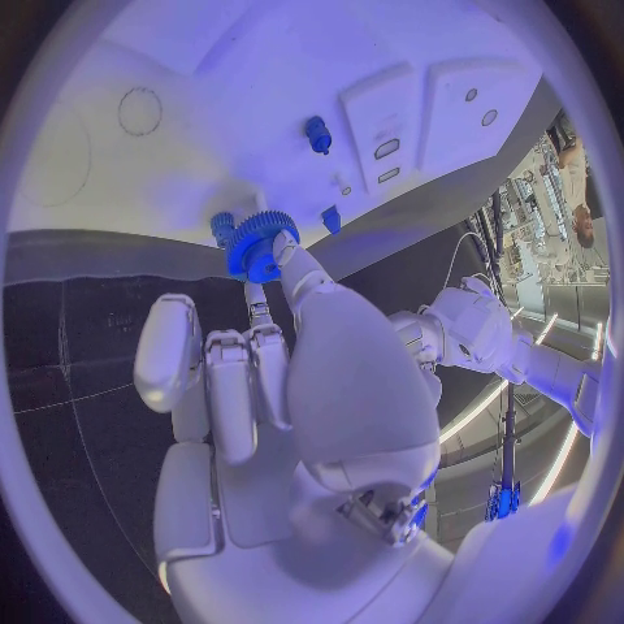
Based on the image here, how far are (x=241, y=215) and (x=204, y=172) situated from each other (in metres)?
0.061

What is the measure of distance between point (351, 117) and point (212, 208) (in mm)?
122

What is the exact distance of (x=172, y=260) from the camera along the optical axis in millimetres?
167

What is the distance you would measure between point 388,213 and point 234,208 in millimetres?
241

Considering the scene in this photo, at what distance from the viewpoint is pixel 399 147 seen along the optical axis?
0.116 metres

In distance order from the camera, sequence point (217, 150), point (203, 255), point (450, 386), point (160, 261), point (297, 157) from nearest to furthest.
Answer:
point (217, 150) < point (297, 157) < point (160, 261) < point (203, 255) < point (450, 386)

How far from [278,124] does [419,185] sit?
0.694ft

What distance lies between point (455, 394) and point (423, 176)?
51.55 inches

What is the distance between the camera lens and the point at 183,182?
0.301 feet

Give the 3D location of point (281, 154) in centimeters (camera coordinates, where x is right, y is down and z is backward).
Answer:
(-1.9, -9.2, -10.8)

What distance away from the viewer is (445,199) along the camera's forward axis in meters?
0.253

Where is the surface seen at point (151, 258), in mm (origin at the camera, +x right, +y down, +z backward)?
(-169, -46, -142)

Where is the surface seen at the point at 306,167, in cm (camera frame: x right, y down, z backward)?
(-0.1, -9.7, -12.8)

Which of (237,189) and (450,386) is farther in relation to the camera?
(450,386)

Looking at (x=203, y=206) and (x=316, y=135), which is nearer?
(x=316, y=135)

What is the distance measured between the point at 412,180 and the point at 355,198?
3.18 inches

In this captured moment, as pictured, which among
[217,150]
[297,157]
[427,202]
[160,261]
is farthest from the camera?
[427,202]

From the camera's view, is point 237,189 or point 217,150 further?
point 237,189

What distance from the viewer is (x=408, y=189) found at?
19.7 cm

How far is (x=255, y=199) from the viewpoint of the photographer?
0.470ft

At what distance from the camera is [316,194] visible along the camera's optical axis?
16.7 centimetres

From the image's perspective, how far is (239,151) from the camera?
9.3cm

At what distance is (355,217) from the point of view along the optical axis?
0.803 ft
